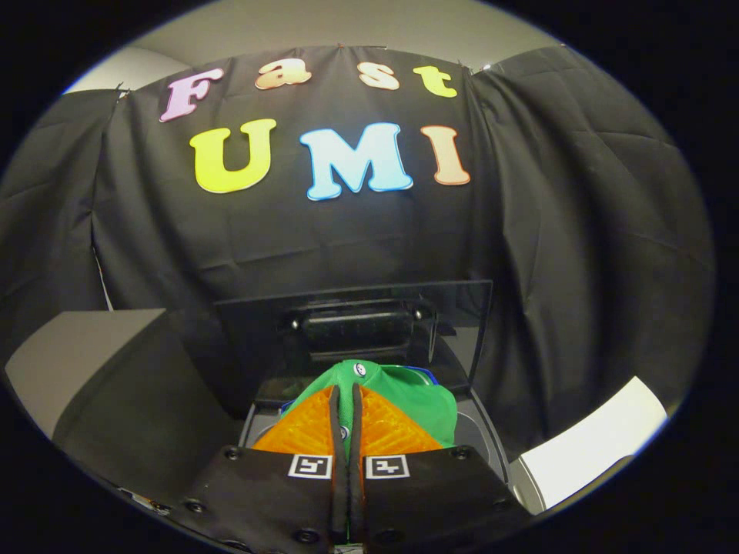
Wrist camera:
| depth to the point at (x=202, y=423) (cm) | 25 |
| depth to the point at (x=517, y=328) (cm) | 83 |
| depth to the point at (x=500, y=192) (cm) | 83 |
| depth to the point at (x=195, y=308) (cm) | 73 |
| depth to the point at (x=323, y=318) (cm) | 30 |
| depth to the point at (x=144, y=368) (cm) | 18 |
